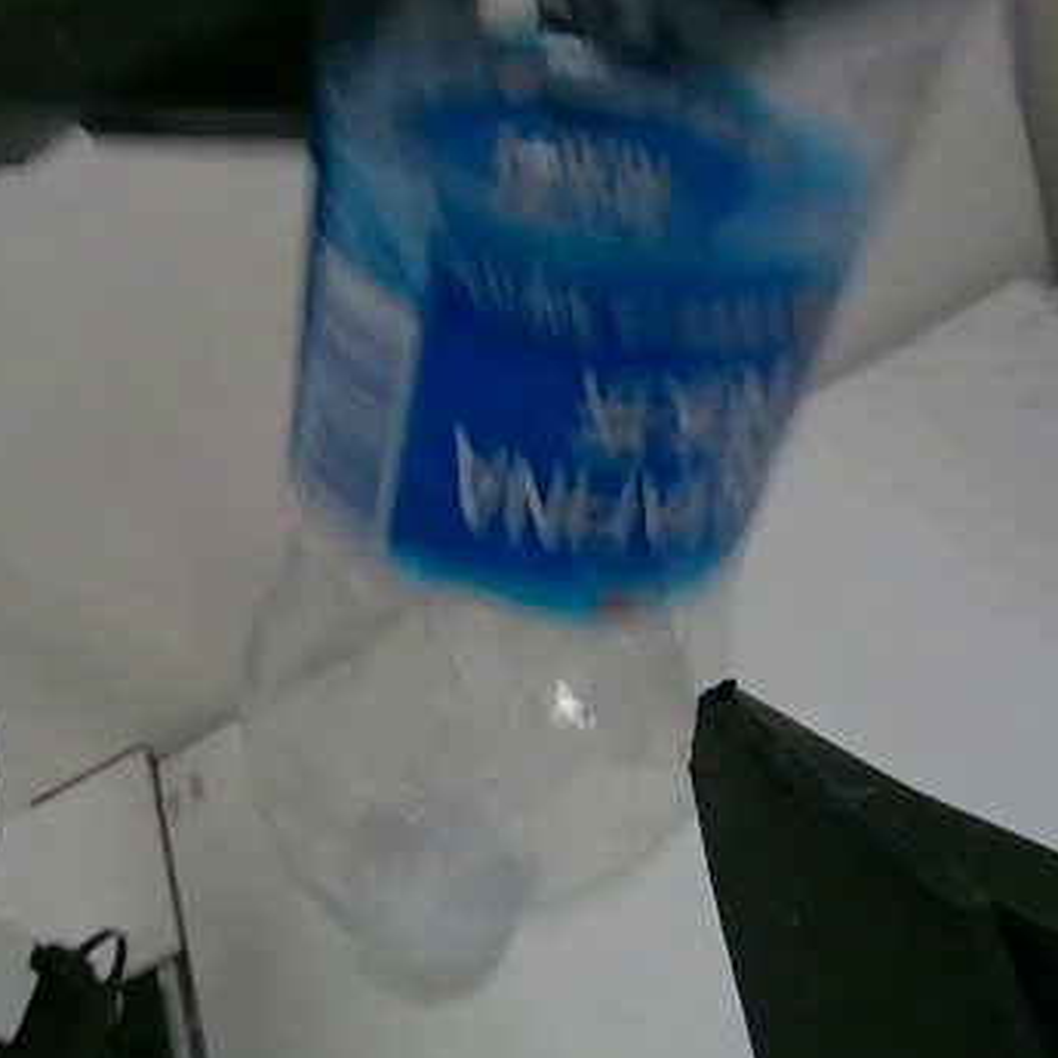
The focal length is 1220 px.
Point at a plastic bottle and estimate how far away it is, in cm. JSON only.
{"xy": [632, 72], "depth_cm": 10.3}
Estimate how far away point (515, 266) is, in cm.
11.1
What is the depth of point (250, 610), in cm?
84.4
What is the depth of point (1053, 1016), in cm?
6.9
